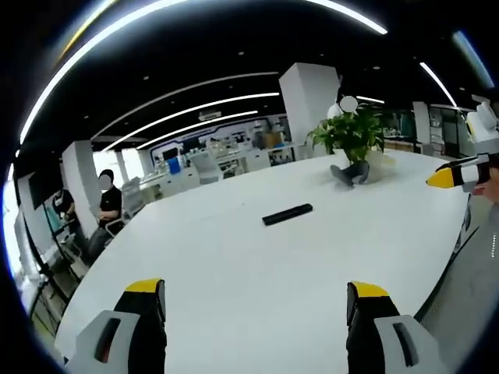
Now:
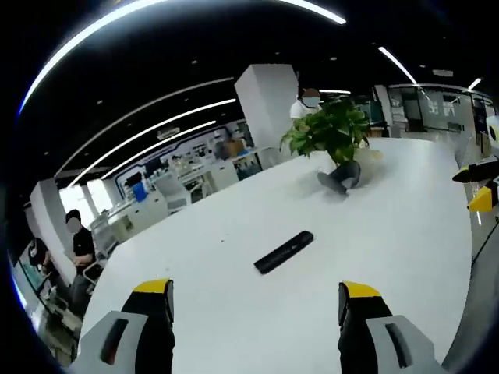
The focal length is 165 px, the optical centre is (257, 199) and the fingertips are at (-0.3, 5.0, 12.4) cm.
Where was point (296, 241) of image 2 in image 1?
[298, 208]
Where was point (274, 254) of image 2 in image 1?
[279, 214]
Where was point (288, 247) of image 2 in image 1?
[291, 211]
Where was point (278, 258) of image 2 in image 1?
[282, 216]
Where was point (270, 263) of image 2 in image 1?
[275, 219]
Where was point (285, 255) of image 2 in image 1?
[288, 216]
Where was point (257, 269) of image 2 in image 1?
[263, 222]
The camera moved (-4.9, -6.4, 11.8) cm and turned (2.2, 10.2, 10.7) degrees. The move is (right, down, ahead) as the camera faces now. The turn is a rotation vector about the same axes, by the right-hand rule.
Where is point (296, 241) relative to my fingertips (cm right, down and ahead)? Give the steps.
Match in image 1: (298, 208)
Lens distortion: small
With the camera's turn undone = (298, 208) rotated by (-2.2, -10.2, -10.7) degrees = (270, 209)
Disparity in y = 209 - 241 = -32 px
Pixels from centre = 209 - 199 = 10 px
Depth = (focal length * move down - pixels from centre * move ahead) / disparity = (165 * (-6.4) - 10 * 11.8) / (-32) = (-1056 - 118) / (-32) = -1174 / (-32) = 36.7 cm
Right of the camera ≈ 9.0 cm
Down from the camera ≈ 9.6 cm
Offset = (right, down, depth) - fingertips = (9.0, 9.6, 36.7) - (-0.3, 5.0, 12.4) = (9.3, 4.6, 24.3) cm
Between the fingers? no
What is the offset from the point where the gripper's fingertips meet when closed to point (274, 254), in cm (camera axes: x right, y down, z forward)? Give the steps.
Match in image 1: (279, 214)
Lens distortion: too large to triangulate
Depth ≈ 35.5 cm
Right of the camera ≈ 3.7 cm
Down from the camera ≈ 12.2 cm
Offset = (right, down, depth) - fingertips = (3.7, 12.2, 35.5) - (-0.3, 5.0, 12.4) = (4.0, 7.2, 23.1) cm
Between the fingers? no
